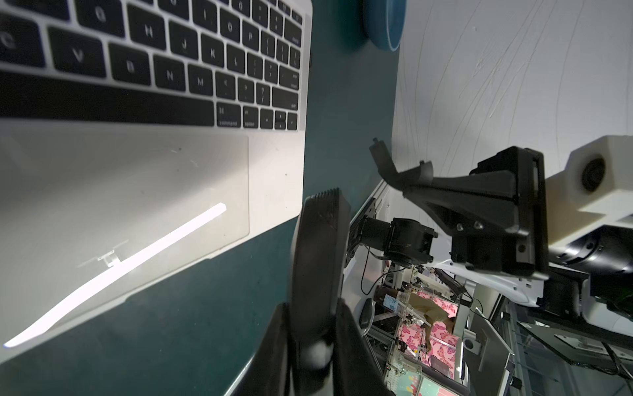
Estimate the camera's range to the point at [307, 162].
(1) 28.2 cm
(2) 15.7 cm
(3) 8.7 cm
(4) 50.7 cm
1
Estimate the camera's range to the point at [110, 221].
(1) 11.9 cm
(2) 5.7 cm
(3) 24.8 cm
1
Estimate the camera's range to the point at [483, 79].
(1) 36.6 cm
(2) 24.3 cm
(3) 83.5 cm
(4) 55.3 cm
4
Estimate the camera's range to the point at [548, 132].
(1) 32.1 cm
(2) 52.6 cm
2
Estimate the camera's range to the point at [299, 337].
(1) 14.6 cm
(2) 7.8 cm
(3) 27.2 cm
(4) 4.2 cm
2
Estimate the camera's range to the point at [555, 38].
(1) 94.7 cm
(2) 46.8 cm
2
